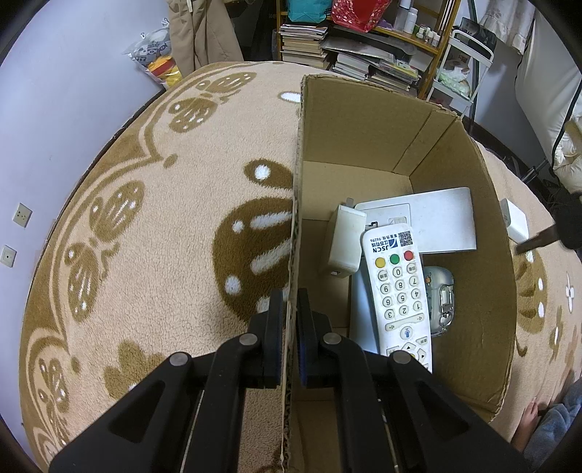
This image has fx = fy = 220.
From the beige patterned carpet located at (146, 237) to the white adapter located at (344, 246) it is 20.0 cm.
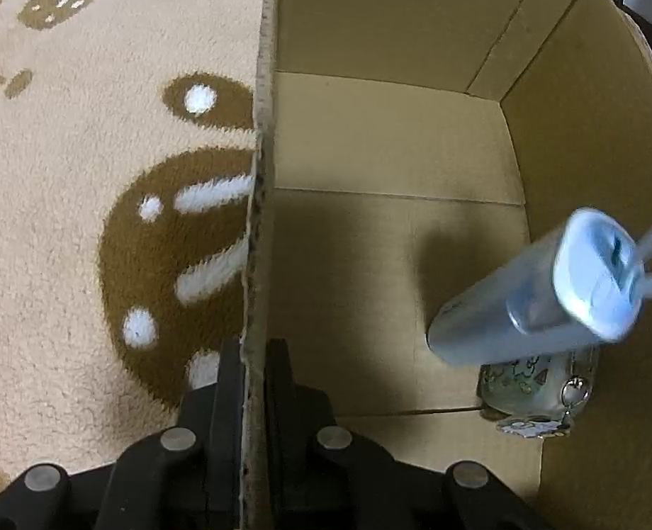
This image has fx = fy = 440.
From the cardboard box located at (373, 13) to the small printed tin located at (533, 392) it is 17.1 cm.
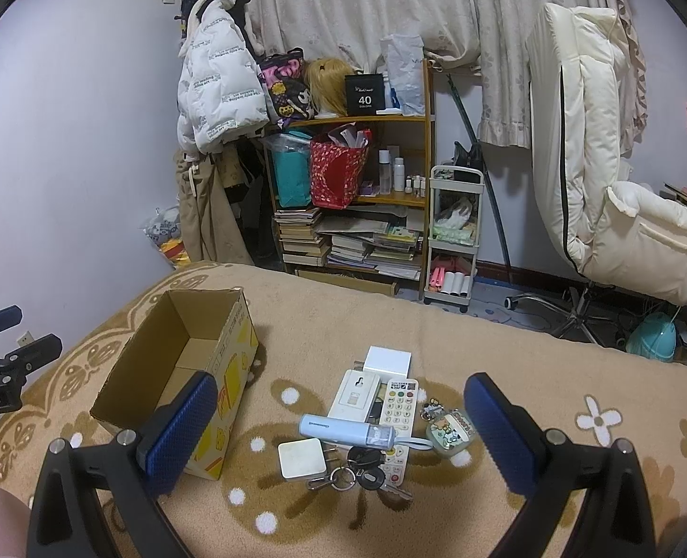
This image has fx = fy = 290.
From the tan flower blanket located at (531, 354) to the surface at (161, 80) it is 183.8 cm.
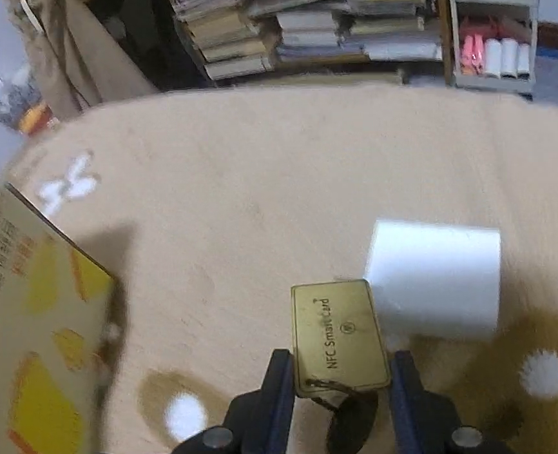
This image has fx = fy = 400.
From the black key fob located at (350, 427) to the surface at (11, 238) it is 19.0 cm.
